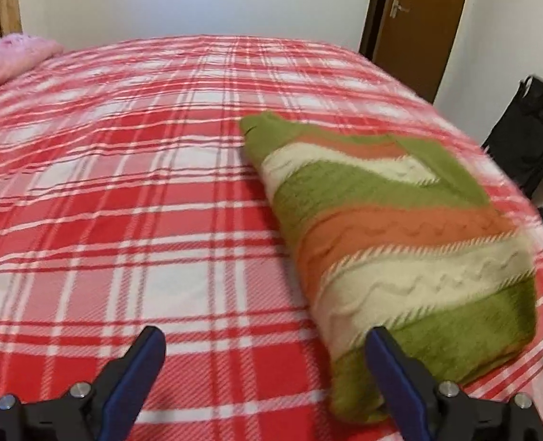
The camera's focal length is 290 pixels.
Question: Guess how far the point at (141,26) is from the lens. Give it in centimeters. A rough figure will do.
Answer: Close to 157 centimeters.

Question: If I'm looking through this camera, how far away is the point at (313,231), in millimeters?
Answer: I'd say 173 millimeters.

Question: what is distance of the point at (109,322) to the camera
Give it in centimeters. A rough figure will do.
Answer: It's about 16 centimeters away.

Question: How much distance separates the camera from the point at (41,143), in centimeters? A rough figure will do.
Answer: I'd say 32 centimeters.

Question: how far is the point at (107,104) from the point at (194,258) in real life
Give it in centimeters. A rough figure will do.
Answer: Approximately 38 centimeters.

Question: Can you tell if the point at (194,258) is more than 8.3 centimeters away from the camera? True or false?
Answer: true

